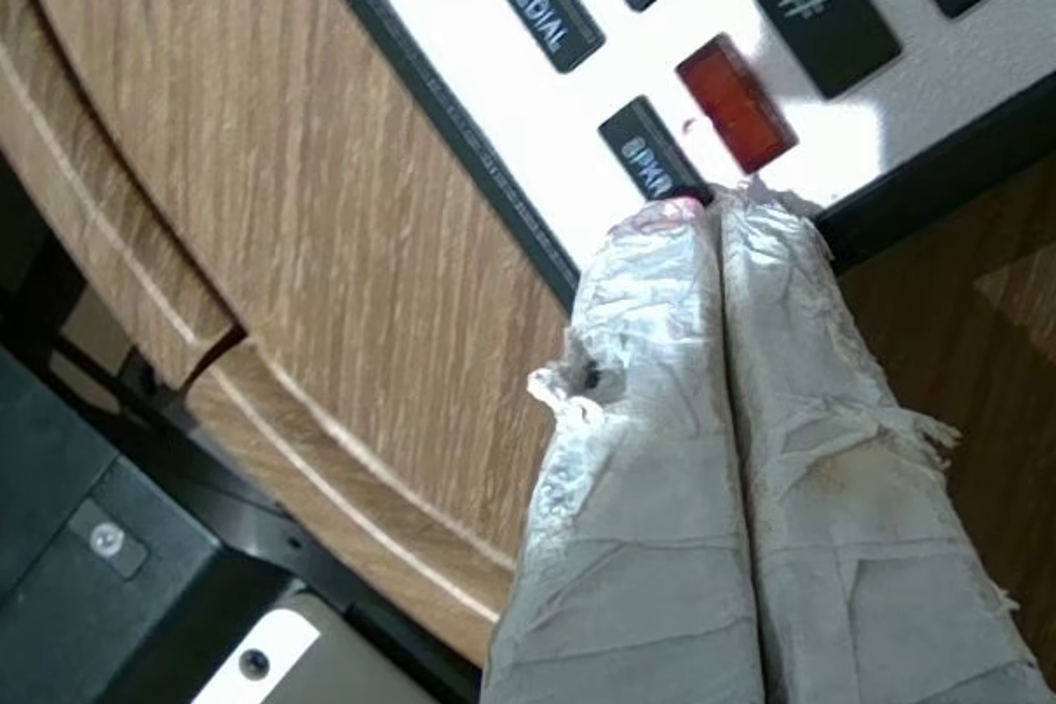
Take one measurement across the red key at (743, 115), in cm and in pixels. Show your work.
Actual size ≈ 1.5 cm
Edge pixels: (699, 49), (773, 160)
Apparent size = √((773 - 699)² + (160 - 49)²) = 133 px
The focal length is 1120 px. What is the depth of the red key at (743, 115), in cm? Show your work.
Depth = focal length · actual size / apparent size = 1120 · 1.5 / 133 = 12.6 cm
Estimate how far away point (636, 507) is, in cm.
8.5
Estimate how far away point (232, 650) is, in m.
0.398
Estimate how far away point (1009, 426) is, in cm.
16.5
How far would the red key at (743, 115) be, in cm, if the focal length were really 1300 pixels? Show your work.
Depth = focal length · actual size / apparent size = 1300 · 1.5 / 133 = 14.7 cm
